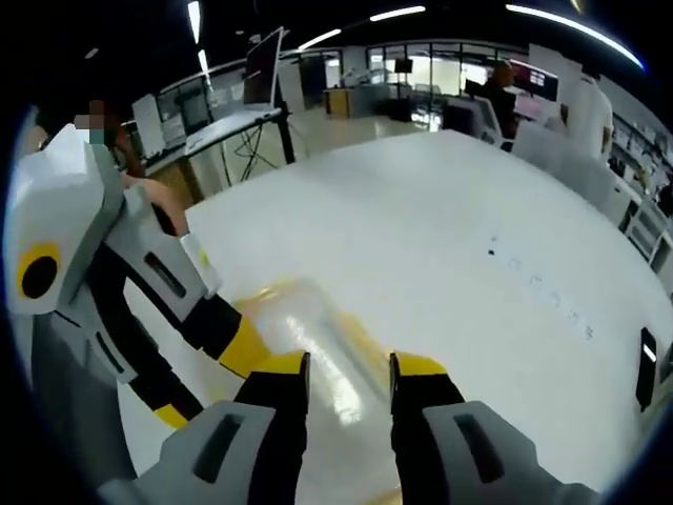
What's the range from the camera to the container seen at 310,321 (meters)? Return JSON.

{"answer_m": 0.227}

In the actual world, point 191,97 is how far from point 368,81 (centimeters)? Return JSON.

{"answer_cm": 417.5}

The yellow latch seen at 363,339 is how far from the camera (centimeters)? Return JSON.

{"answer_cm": 20.8}

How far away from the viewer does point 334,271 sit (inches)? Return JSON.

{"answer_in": 10.7}

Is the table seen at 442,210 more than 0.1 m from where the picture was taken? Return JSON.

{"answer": true}

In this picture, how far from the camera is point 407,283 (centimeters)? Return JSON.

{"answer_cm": 25.0}

